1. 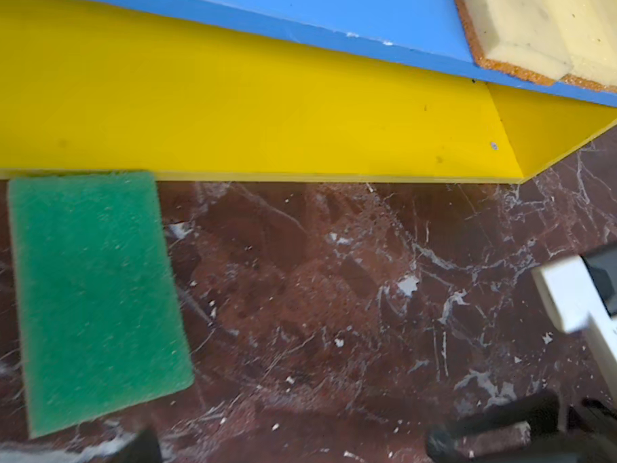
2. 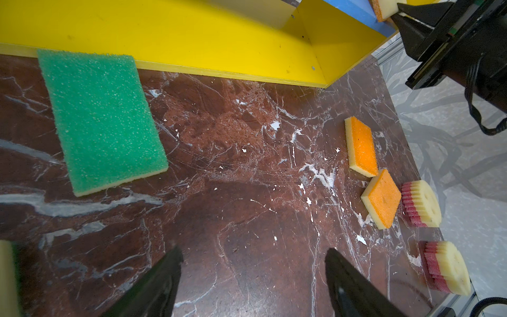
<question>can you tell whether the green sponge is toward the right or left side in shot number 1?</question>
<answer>left</answer>
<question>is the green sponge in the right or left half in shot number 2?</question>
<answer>left</answer>
